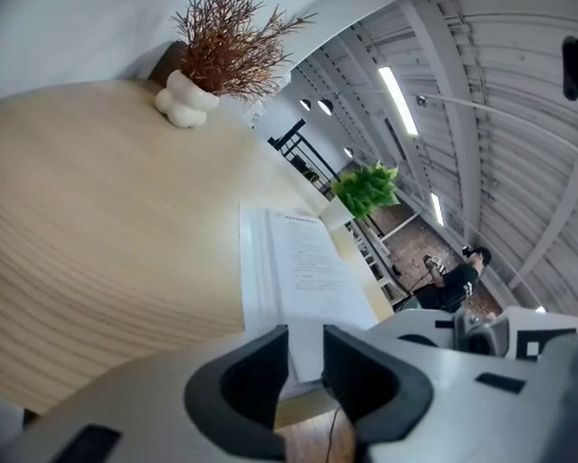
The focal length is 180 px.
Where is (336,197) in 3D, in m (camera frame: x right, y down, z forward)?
(0.162, -0.120, 0.602)

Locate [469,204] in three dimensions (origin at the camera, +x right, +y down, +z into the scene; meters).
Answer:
(3.175, -0.528, 2.254)

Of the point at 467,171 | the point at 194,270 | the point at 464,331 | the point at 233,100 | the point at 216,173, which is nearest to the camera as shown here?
the point at 464,331

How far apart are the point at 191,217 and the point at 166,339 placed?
129mm

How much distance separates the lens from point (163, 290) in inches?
4.65

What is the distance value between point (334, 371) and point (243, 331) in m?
0.090

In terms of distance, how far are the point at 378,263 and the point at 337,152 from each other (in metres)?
4.410

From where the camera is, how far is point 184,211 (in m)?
0.186

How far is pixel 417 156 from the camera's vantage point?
10.839ft

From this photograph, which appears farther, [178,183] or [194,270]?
[178,183]

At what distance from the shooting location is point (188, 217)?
18.5 centimetres

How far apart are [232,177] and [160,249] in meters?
0.220

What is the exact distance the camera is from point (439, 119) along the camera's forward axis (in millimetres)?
2029

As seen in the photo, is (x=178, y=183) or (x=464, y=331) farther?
(x=178, y=183)

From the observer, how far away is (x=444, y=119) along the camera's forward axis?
1.924 metres

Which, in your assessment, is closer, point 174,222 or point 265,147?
point 174,222

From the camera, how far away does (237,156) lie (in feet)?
1.358

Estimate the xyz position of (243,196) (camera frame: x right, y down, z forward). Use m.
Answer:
(-0.081, -0.062, 0.310)

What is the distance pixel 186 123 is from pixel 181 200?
203 mm

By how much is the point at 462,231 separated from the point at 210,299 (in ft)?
16.796

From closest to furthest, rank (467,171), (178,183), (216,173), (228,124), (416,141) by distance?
(178,183)
(216,173)
(228,124)
(467,171)
(416,141)

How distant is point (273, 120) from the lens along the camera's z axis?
486.0 centimetres

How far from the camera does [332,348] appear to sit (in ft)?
0.282
